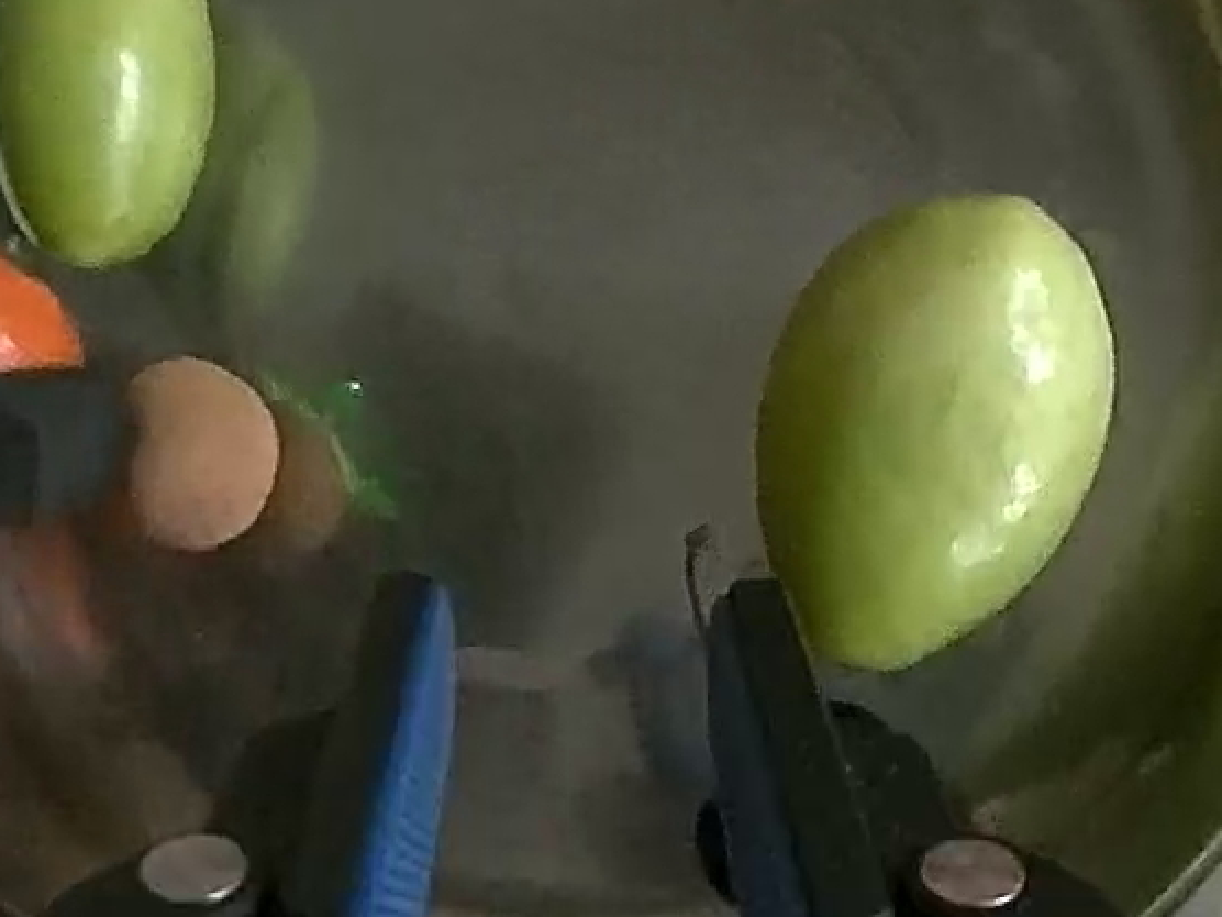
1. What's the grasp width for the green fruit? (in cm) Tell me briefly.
Close to 4.0 cm.
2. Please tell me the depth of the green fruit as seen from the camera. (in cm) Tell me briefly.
It's 13.7 cm away.
